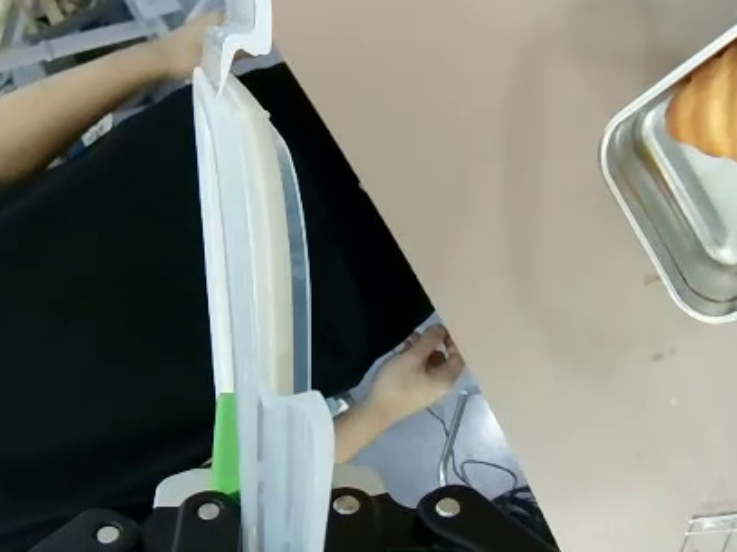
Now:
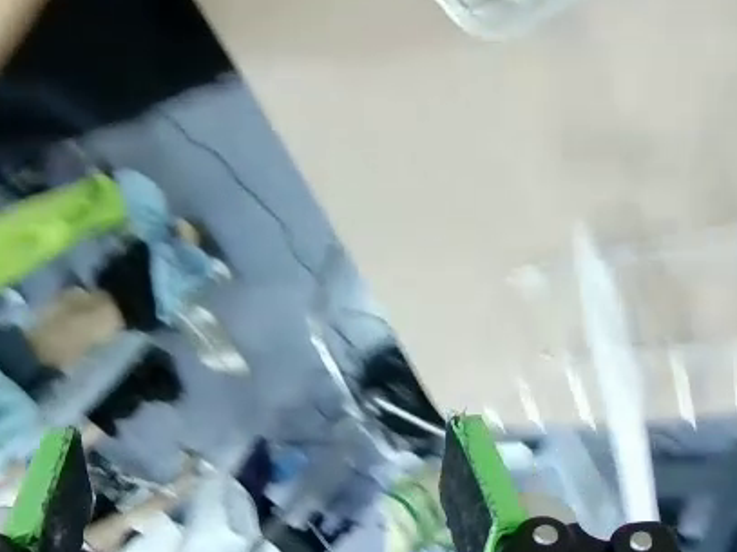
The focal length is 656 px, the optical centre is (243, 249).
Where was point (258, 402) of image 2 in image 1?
hidden
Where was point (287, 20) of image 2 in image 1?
[495, 267]
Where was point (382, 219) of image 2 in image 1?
[569, 460]
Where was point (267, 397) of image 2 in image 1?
hidden
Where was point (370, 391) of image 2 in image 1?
hidden
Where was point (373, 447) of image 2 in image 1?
out of view
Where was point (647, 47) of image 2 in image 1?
out of view
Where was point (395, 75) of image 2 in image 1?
[605, 334]
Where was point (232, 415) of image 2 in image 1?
hidden
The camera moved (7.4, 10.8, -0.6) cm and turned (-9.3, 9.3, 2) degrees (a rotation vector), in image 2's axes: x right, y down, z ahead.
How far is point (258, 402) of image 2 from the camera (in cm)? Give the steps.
Match in image 1: hidden, so can't triangulate
Depth ≈ 271.0 cm
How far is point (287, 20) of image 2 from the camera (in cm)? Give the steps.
Match in image 1: (495, 267)
Lens distortion: too large to triangulate
Depth ≈ 48.4 cm
